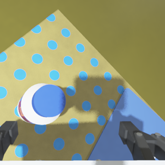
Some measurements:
In the actual world, the bottle @ (41, 104) is how far from point (67, 91)? Answer in centimeters.
Around 11.4 cm

Let me know the depth of point (83, 14). Answer in centimeters.
Around 133.5 cm

What's the depth to the bottle @ (41, 104)? Answer in centimeters.
Around 13.3 cm

Report the point-to-point distance between point (64, 34) and point (148, 5). Answer in centimeters.
Around 190.0 cm

